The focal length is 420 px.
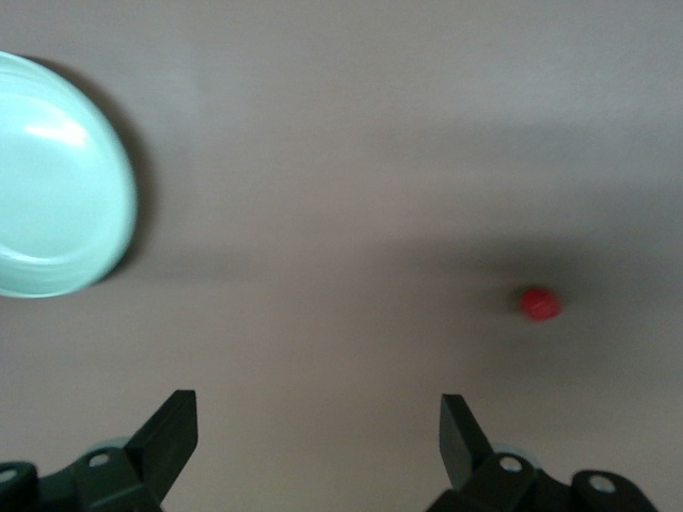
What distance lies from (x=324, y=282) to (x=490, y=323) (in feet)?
0.552

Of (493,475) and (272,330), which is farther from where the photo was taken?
(272,330)

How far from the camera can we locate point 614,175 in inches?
14.19

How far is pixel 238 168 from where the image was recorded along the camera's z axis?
13.94 inches

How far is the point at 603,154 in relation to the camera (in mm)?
354

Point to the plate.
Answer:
(52, 181)

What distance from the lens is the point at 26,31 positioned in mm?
319

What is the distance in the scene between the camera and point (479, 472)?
0.104 m

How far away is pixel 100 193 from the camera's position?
35.0cm

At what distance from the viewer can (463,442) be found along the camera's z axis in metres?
0.119

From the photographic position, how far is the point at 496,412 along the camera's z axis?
0.441 metres

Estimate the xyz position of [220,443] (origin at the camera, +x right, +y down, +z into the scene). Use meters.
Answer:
(-0.136, 0.200, 0.450)

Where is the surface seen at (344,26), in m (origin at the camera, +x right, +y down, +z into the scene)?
(-0.001, -0.183, 0.320)

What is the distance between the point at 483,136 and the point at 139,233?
1.031ft

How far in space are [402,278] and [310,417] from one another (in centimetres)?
18.3

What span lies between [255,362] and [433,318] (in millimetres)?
183

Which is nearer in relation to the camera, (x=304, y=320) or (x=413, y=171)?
(x=413, y=171)

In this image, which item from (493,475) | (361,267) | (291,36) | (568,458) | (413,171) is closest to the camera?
(493,475)
